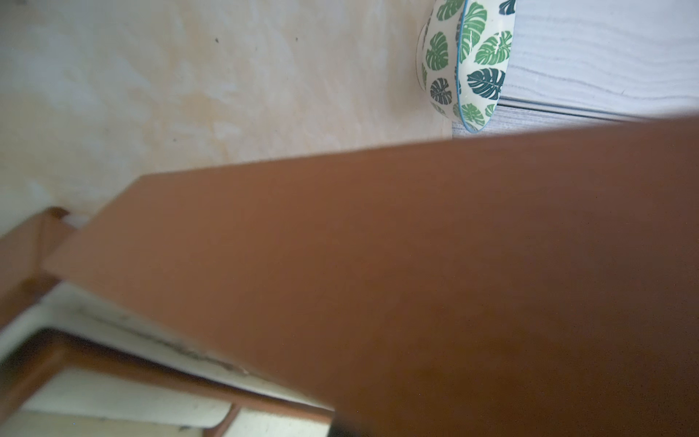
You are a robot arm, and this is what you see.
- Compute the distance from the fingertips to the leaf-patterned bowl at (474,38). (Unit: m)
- 0.277m away.
